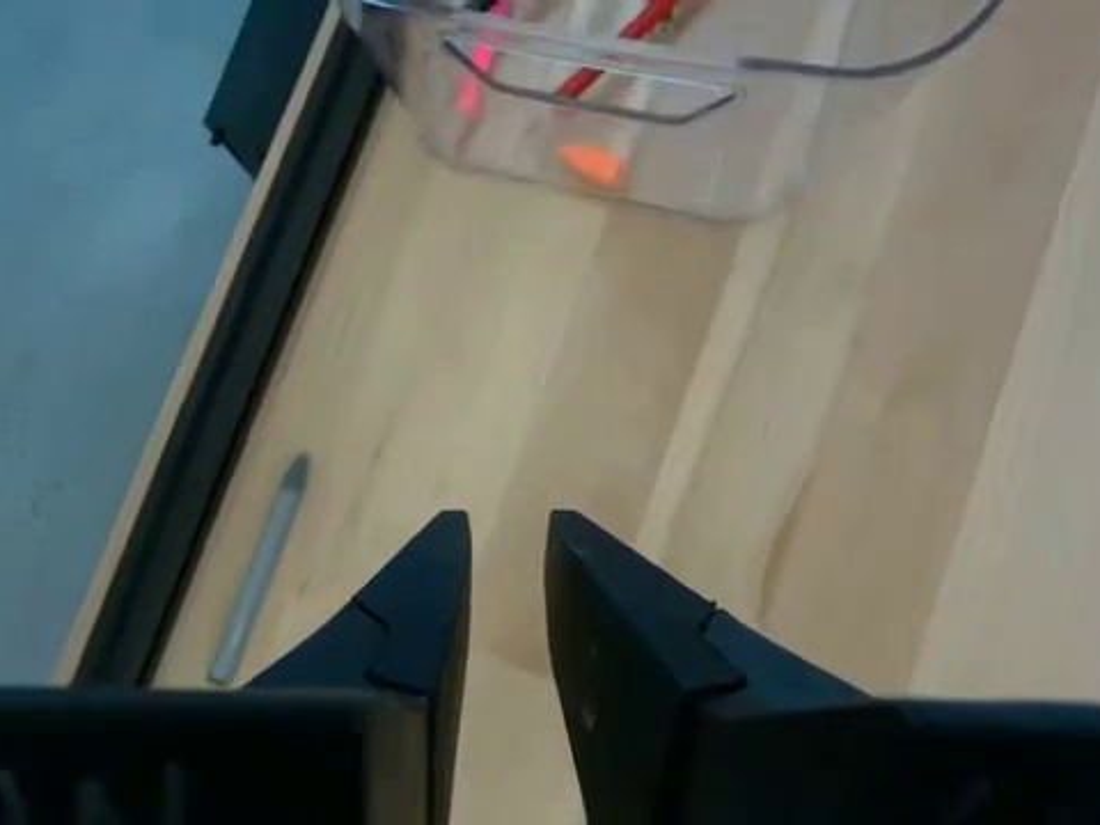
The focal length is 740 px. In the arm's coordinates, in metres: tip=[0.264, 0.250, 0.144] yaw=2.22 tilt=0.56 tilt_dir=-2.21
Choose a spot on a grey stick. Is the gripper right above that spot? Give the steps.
Grey stick: pixel (294, 480)
Going straight down, the gripper lands at: (550, 557)
Offset right in the picture ≈ -0.092 m
Offset up in the picture ≈ 0.029 m
Picture right, in the arm's axes = (cos(yaw), sin(yaw)) = (cos(2.22), sin(2.22)) = (-0.605, 0.797)
Picture up, in the arm's axes = (-sin(yaw), cos(yaw)) = (-0.797, -0.605)
Move = offset right × picture right + offset up × picture up = -0.092 × (-0.605, 0.797) + 0.029 × (-0.797, -0.605) = (0.033, -0.091) m
Target = tip + move = (0.264, 0.250) + (0.033, -0.091) = (0.297, 0.159) m
Length of the move = √(0.033² + (-0.091)²) = 0.097 m
Lined up (within 0.02 m)? 0.097 ≥ 0.02, so no
